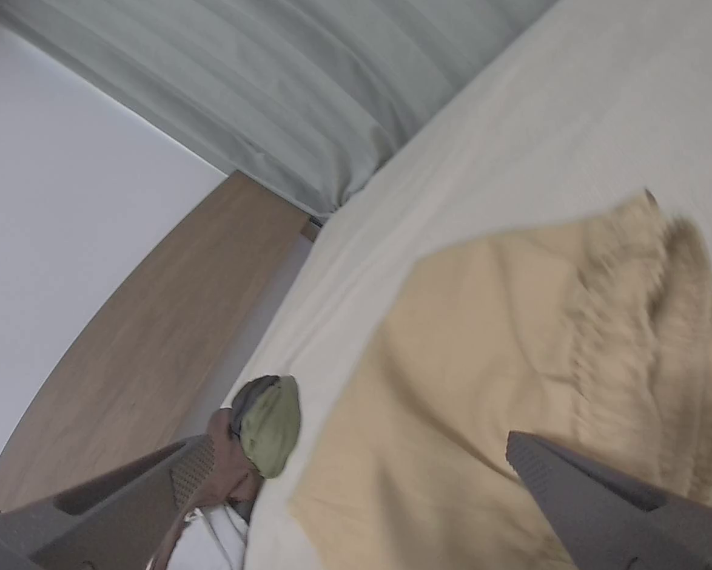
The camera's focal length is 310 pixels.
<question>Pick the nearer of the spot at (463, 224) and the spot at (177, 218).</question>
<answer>the spot at (463, 224)</answer>
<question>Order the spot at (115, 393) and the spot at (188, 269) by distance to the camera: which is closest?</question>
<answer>the spot at (115, 393)</answer>
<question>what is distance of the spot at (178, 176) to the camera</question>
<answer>approx. 46.2 inches</answer>
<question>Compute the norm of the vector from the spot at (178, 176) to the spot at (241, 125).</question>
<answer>approx. 13.4 inches</answer>
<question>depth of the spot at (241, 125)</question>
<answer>approx. 44.9 inches</answer>
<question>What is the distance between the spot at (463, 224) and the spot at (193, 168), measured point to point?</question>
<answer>approx. 51.2 inches</answer>
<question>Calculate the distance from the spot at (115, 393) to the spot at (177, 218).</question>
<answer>approx. 26.4 inches</answer>
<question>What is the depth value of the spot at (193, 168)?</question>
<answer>approx. 48.4 inches</answer>
